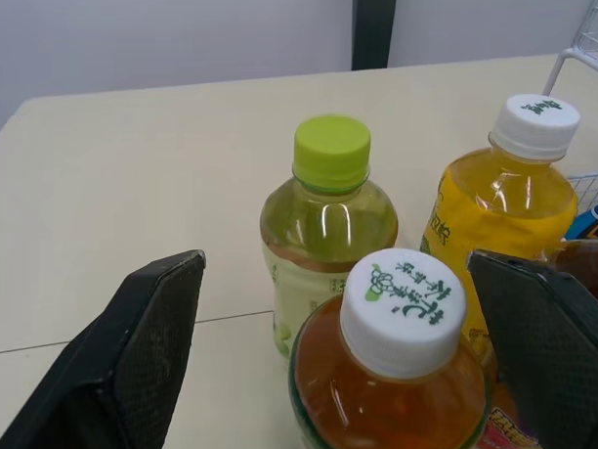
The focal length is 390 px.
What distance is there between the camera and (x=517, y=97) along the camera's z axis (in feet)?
0.52

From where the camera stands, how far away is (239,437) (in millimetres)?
210

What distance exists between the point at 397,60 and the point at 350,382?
0.73m

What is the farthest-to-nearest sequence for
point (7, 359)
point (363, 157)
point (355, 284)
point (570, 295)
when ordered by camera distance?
point (7, 359) → point (363, 157) → point (355, 284) → point (570, 295)

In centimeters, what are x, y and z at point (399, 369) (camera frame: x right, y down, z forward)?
(2.3, 3.3, 8.8)

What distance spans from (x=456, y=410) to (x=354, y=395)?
0.03m

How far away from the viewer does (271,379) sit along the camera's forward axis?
23.3 cm

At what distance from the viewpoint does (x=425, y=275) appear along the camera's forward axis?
9.3cm

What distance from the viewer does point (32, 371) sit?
9.52 inches

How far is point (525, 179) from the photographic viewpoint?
0.16 meters

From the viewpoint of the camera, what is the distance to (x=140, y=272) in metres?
0.08

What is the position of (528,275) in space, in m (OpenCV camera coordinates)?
(0.047, 0.010, 0.078)

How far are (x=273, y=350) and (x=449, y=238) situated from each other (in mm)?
132

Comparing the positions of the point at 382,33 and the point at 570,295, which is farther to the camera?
the point at 382,33

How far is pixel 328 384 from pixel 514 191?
117 mm

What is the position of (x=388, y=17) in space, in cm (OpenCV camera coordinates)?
(15.3, -35.4, 65.4)

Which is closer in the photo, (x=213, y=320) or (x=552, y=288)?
(x=552, y=288)

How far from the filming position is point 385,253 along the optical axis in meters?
0.10

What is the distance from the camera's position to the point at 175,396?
0.08m

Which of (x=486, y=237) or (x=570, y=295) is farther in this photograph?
(x=486, y=237)

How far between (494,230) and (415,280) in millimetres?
95

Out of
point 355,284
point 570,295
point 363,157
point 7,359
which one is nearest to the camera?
point 570,295

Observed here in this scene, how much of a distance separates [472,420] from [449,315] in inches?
1.46
